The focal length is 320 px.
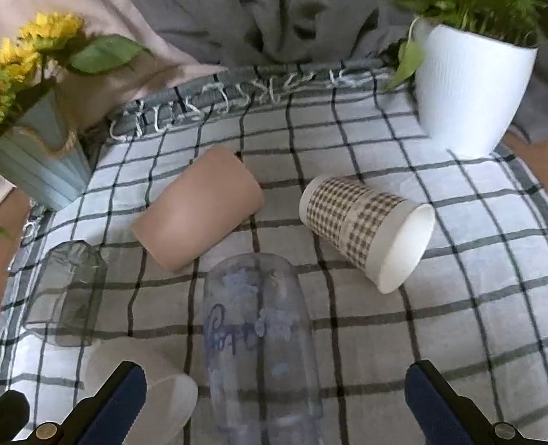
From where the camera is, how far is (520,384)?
0.16 m

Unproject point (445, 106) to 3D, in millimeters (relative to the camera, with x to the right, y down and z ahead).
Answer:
(185, -135, 297)

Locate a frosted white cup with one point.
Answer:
(153, 393)

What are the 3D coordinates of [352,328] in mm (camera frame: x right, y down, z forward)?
(60, 79, 225)

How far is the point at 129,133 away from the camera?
47.0 cm

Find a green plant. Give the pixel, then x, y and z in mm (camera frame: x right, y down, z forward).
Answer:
[471,89], at (196, -143, 256)

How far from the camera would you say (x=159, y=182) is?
381 millimetres

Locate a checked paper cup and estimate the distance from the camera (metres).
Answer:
(368, 230), 0.209 metres

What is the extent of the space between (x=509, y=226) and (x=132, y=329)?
37.6 cm

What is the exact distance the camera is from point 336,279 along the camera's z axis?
254 mm

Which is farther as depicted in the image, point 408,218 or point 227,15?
point 227,15

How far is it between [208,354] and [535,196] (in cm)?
36.4

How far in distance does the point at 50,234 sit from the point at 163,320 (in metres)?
0.26

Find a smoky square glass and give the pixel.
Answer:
(69,290)

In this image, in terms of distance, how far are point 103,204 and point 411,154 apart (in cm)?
38.8

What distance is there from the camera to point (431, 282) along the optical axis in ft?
0.78

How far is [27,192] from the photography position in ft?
1.19

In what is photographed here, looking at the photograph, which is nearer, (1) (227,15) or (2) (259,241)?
(2) (259,241)

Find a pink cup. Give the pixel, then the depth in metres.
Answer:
(196,207), 0.259 metres

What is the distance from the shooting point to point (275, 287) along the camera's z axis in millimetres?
190

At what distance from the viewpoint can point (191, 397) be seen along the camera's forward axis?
0.646ft

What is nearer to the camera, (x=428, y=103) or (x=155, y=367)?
(x=155, y=367)
